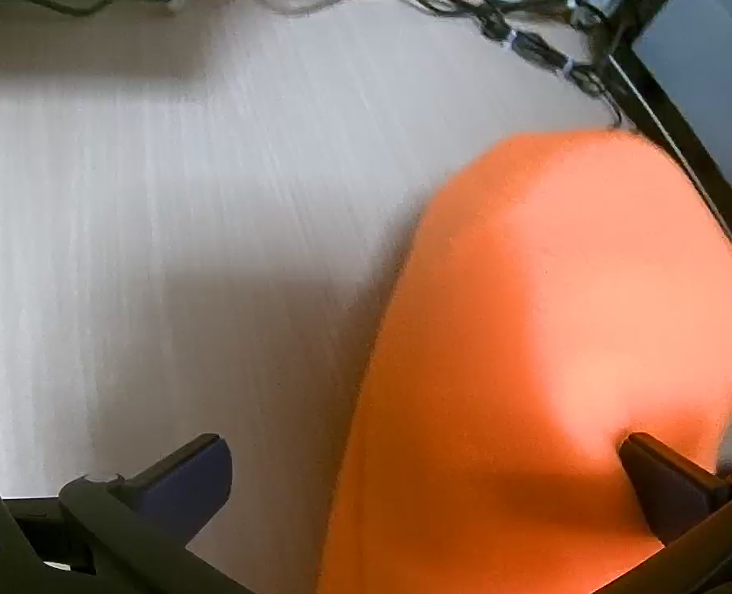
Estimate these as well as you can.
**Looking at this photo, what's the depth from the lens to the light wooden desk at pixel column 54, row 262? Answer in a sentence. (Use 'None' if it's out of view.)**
The camera sees the light wooden desk at pixel column 54, row 262 at a depth of 21.5 cm.

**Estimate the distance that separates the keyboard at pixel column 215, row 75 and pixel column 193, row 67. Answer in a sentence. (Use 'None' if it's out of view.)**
None

